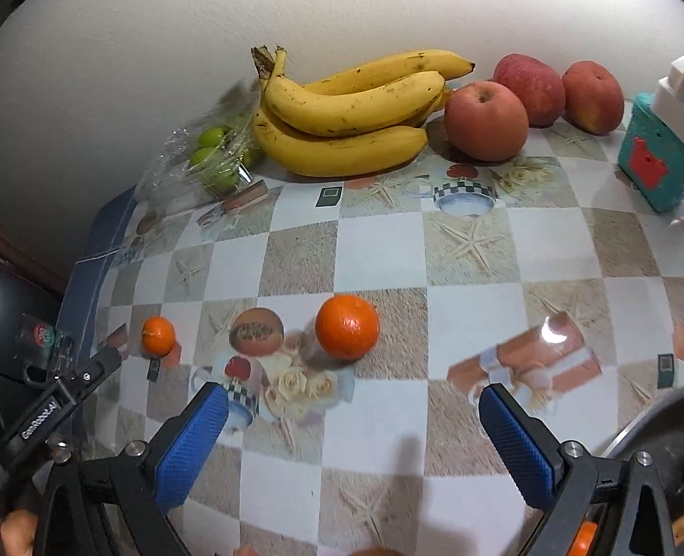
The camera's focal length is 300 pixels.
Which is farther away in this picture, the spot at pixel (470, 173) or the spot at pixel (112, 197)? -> The spot at pixel (112, 197).
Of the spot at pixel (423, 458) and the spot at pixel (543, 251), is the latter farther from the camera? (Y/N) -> Y.
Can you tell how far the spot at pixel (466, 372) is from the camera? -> Around 16.3cm.
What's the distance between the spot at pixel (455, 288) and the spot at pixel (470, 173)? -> Around 10.4cm.
